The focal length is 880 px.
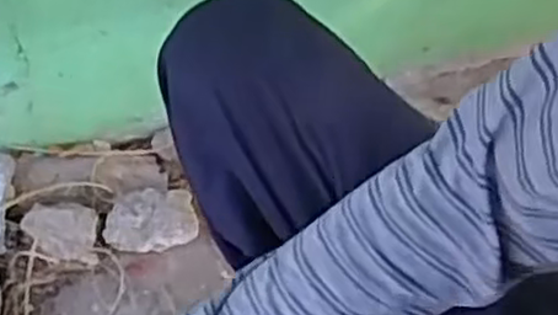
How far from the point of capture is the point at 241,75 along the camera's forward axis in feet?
1.931

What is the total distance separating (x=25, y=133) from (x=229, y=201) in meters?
0.473

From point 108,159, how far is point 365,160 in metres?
0.524

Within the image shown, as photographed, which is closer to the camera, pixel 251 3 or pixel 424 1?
pixel 251 3

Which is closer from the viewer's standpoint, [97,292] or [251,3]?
[251,3]

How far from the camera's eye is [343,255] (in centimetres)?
52.4

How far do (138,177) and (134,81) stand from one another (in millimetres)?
121

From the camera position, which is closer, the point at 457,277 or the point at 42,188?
the point at 457,277

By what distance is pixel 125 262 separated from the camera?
1.017 m

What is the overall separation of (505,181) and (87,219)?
64.8 cm

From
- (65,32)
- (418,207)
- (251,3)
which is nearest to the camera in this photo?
(418,207)

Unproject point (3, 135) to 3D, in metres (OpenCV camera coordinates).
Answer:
(-0.323, -0.025, 1.024)

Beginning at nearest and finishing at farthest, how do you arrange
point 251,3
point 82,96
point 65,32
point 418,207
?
point 418,207
point 251,3
point 65,32
point 82,96

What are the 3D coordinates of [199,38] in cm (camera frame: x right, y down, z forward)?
(-5.5, -8.2, 60.6)

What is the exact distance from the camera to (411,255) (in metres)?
0.517

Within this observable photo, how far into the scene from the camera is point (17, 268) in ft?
3.320

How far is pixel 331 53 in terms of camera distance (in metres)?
0.612

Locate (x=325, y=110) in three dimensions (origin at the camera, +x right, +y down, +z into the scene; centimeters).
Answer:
(3.1, -3.2, 59.0)

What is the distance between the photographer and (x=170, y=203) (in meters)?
0.996

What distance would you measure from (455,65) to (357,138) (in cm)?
54.9

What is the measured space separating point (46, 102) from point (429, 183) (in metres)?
0.608

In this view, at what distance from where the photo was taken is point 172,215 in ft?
3.258

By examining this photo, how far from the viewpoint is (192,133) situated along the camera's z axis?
0.624 metres
